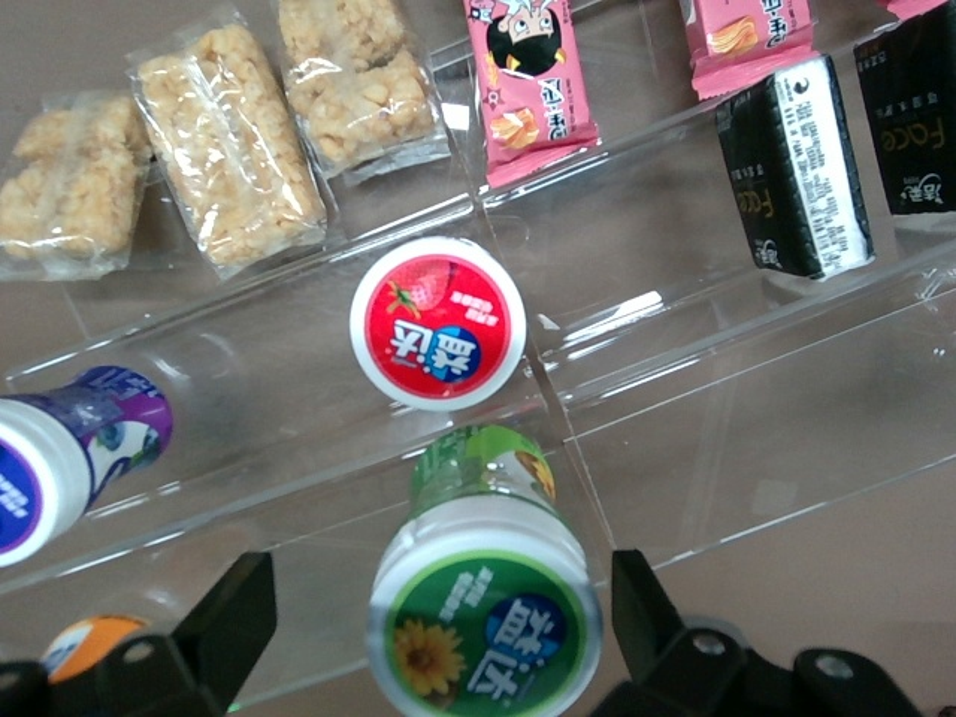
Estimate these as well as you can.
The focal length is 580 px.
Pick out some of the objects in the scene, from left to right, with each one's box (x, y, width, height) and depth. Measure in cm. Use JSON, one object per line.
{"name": "clear plastic tray", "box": [0, 0, 956, 713], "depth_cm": 36.0}
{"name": "wrapped rice cracker", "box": [0, 91, 152, 190], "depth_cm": 27.9}
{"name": "purple bottle white cap", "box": [0, 400, 90, 166], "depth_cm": 18.6}
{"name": "wrapped rice cracker", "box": [130, 9, 197, 269], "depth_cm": 28.4}
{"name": "wrapped rice cracker", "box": [275, 0, 175, 184], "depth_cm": 27.9}
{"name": "green bottle white cap", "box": [367, 493, 235, 224], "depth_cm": 12.7}
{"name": "pink snack package", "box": [465, 0, 134, 188], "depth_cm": 26.8}
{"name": "pink snack package", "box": [681, 0, 136, 100], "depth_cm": 26.4}
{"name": "black snack package", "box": [717, 55, 157, 224], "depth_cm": 19.9}
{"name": "black snack package", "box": [854, 1, 102, 214], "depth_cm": 21.3}

